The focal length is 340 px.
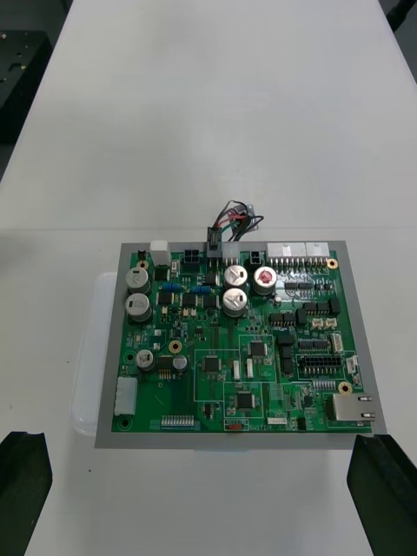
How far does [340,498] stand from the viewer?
0.32 metres

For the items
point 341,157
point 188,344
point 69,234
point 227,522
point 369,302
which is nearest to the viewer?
point 188,344

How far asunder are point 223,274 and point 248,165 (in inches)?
12.28

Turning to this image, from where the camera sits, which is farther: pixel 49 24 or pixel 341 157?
pixel 49 24

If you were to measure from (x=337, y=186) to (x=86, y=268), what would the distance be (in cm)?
38.0

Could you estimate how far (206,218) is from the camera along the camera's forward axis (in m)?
0.48

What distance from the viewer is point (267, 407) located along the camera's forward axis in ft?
0.76

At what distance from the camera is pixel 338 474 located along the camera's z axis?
32.8 centimetres

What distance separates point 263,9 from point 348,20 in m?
0.19

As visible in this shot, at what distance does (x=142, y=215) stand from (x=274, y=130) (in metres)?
0.27

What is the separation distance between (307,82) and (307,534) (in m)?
0.70

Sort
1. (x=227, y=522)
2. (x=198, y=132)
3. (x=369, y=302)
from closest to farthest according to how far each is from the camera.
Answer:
1. (x=227, y=522)
2. (x=369, y=302)
3. (x=198, y=132)

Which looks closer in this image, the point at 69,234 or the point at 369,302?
the point at 369,302

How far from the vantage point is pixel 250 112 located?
1.969ft

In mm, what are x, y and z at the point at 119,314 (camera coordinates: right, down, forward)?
(-66, 28, 268)

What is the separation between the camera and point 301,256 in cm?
27.7

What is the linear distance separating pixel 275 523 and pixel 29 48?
91.78 inches

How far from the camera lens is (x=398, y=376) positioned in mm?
369

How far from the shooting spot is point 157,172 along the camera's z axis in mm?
533

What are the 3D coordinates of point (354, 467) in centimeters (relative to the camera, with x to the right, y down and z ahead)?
(4.4, 5.5, 9.8)

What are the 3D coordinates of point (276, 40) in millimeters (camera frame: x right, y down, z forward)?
(155, -506, 716)

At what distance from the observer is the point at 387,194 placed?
497mm

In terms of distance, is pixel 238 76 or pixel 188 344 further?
pixel 238 76
